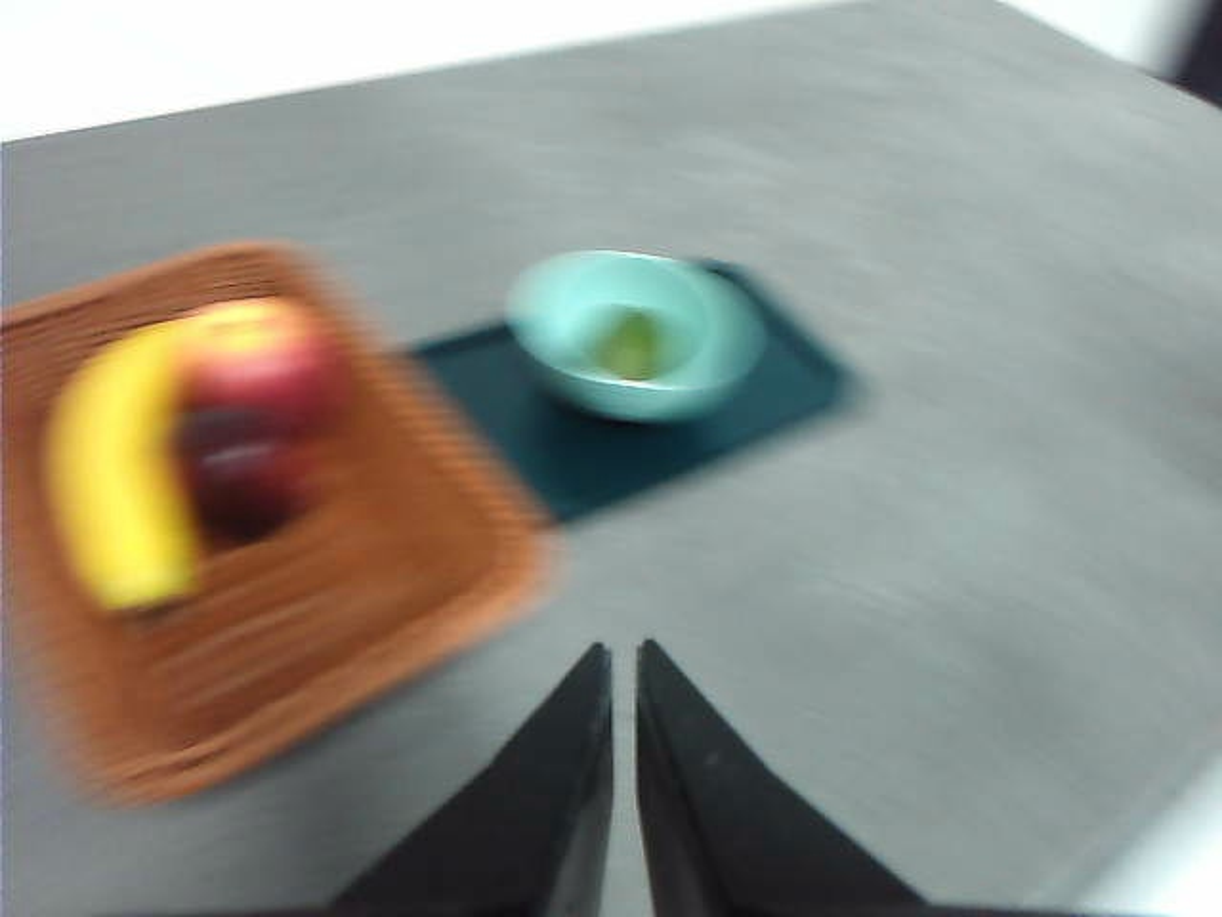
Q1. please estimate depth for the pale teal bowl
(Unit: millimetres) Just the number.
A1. 521

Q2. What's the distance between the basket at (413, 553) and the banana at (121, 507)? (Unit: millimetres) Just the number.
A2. 131

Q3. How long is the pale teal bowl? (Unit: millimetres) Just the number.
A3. 169

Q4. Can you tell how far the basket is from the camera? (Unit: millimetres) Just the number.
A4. 436

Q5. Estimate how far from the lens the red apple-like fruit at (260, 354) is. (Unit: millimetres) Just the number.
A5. 430

